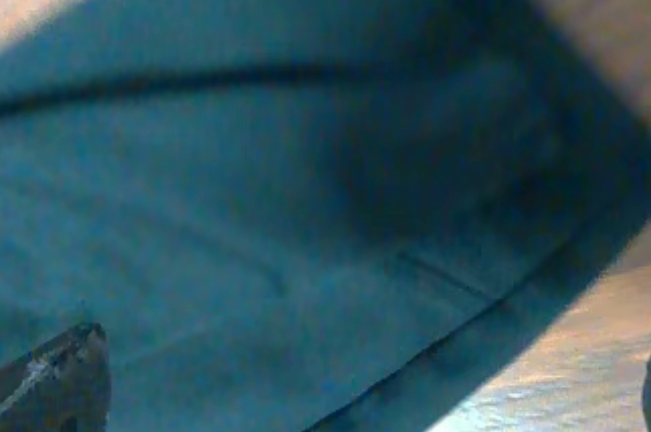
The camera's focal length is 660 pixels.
(1) How far must I push the gripper forward so the fingertips line up with the dark garment located at [284, 154]? (Unit: mm) Leave out the unit.
Solution: 101
(2) Which way should I jog the tool to line it up with the dark garment located at [284, 154], left or right?
Solution: left
